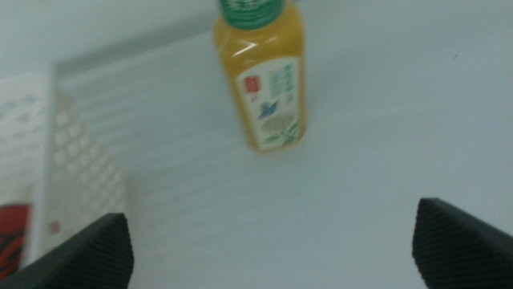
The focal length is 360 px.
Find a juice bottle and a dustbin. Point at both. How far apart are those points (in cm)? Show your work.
Juice bottle: at (264, 80), depth ≈ 24.9 cm
Dustbin: at (76, 168), depth ≈ 24.7 cm
Difference in the image plane ≈ 14.1 cm
Depth difference = 24.9 - 24.7 = 0.2 cm
Distance = √(difference in the image plane² + depth difference²) = √(14.1² + 0.2²) = 14.1 cm
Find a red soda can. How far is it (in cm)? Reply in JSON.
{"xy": [14, 240], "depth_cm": 25.4}
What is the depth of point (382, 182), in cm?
31.3
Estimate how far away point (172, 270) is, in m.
0.310
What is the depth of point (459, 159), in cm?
31.0
